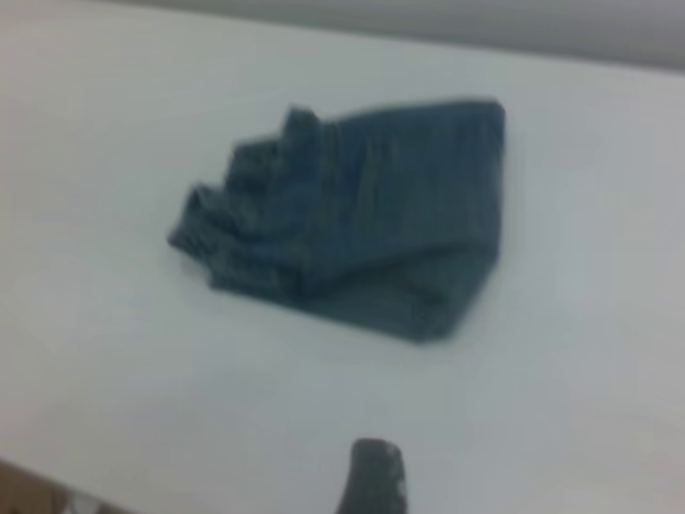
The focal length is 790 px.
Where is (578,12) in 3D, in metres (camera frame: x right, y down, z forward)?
(0.250, -0.260, 0.871)

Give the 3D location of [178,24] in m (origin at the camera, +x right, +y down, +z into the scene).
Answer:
(-0.201, -0.284, 0.979)

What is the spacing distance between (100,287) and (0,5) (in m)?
0.548

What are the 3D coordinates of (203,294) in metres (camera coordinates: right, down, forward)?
(-0.126, 0.034, 0.714)

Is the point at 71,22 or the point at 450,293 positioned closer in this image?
the point at 450,293

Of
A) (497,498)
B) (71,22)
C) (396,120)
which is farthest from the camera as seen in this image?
(71,22)

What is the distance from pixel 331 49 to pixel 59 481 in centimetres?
54.4

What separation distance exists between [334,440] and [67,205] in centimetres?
39.3

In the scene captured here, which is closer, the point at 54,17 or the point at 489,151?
the point at 489,151

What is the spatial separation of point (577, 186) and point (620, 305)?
131 millimetres

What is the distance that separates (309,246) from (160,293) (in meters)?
0.151

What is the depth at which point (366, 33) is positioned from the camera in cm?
96.2

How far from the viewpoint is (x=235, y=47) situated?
0.933 metres

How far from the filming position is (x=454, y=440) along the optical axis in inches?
23.40

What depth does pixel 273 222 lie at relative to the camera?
0.705m

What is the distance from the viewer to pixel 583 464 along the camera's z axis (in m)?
0.568

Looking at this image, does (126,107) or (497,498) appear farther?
(126,107)

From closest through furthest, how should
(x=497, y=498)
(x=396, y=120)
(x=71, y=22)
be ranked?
(x=497, y=498) < (x=396, y=120) < (x=71, y=22)

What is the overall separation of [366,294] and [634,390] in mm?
218

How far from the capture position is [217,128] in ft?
2.787

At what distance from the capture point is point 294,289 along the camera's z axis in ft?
2.244

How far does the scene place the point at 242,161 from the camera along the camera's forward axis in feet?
2.489

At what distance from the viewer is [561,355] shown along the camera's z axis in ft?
2.047
